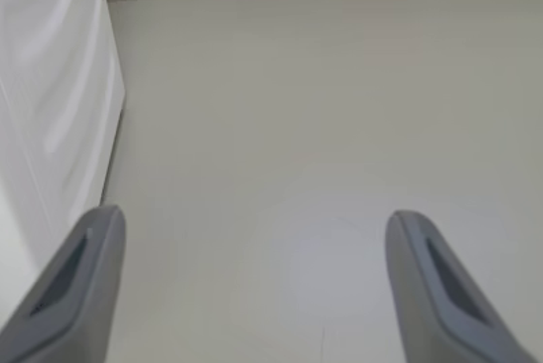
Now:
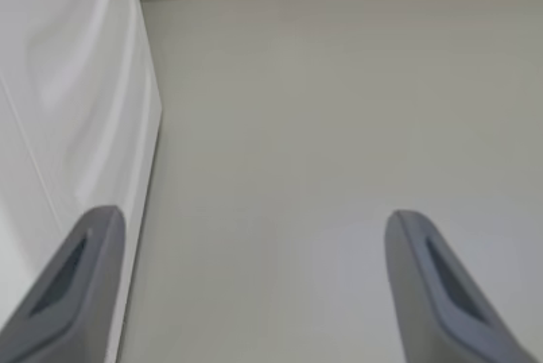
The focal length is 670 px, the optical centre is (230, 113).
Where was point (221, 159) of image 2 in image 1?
[178, 136]
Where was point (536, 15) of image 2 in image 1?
[466, 16]
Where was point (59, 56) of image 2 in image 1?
[32, 25]
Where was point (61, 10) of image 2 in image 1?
out of view
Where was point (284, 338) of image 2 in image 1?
[226, 280]
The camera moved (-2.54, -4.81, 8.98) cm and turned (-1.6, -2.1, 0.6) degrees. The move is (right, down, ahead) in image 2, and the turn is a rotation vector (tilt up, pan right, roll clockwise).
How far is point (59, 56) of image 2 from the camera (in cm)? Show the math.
In image 1: (32, 25)
Lens distortion: small
Without the rotation = (32, 25) rotated by (1.6, 2.1, -0.6) degrees = (57, 9)
Parallax in y = 9 − 56 = -47 px
Pixels from centre = 9 − 113 = -104 px
Depth = (focal length × move down − pixels from centre × move ahead) / parallax = (670 × (-4.81) − (-104) × 8.98) / (-47) = (-3222.7 − (-933.92)) / (-47) = -2288.78 / (-47) = 48.7 cm
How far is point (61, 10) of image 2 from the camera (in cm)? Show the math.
In image 1: out of view, so can't triangulate
Depth by eye ≈ 48.9 cm
